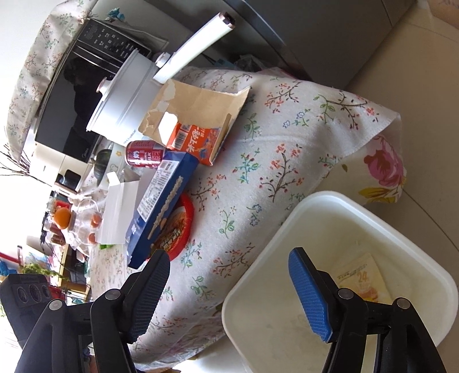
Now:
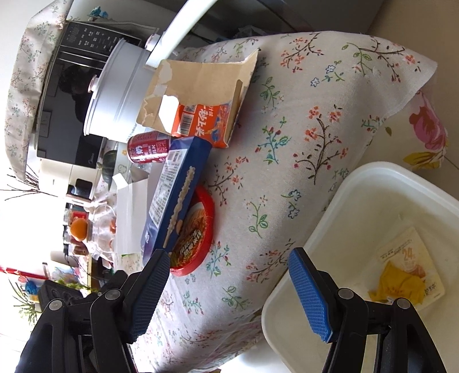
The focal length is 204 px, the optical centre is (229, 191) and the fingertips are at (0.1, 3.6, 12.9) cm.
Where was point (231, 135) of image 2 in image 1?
[216, 156]
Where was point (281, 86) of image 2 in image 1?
[261, 123]
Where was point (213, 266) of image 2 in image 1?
[187, 259]
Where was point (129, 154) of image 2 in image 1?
[126, 156]
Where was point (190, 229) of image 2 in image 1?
[171, 227]
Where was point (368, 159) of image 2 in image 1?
[322, 188]
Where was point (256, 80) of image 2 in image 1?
[243, 113]
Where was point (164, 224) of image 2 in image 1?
[151, 219]
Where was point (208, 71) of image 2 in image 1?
[205, 97]
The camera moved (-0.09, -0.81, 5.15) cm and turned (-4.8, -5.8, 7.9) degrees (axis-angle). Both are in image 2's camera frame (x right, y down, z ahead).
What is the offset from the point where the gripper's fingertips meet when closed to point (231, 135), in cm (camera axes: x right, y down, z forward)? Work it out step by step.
Same point in image 1: (216, 156)
Lens distortion: small
Without the rotation = (216, 156) rotated by (4.8, 5.8, -7.9) degrees = (231, 139)
Shift in y = 139 - 135 = 4 px, too small to triangulate
Depth by eye ≈ 21.8 cm
Right of the camera ≈ 0.2 cm
Down from the camera ≈ -6.2 cm
From the fingertips = (right, down, depth) - fingertips = (0.2, -6.2, 21.8) - (0.1, 3.6, 12.9) = (0.1, -9.8, 8.9) cm
If I closed now, would that point be between the fingertips? no
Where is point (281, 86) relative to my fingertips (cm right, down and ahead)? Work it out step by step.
Same point in image 1: (261, 123)
Lens distortion: too large to triangulate
Depth by eye ≈ 17.2 cm
Right of the camera ≈ 4.9 cm
Down from the camera ≈ -10.0 cm
From the fingertips = (right, down, depth) - fingertips = (4.9, -10.0, 17.2) - (0.1, 3.6, 12.9) = (4.8, -13.6, 4.3) cm
If I closed now, would that point be between the fingertips? no
